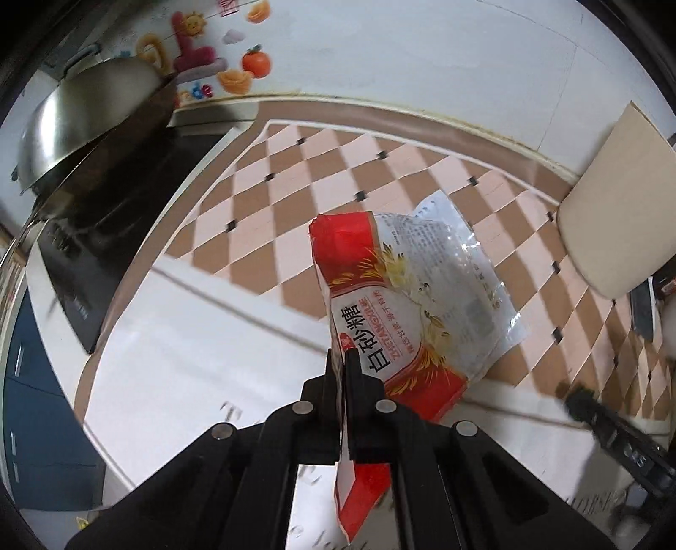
[request] So is pixel (252, 443) further from the camera than 3.9 in, would you say?
[reply] No.
[request] is pixel (352, 427) nearer to camera compared to pixel (328, 184)
[reply] Yes.
[request] the depth at pixel (505, 329)? Give it in inches.
[reply] 8.2 in from the camera.
[request] Pixel (514, 379) is how far from the camera? Give it in inches.
[reply] It's about 7.4 in away.
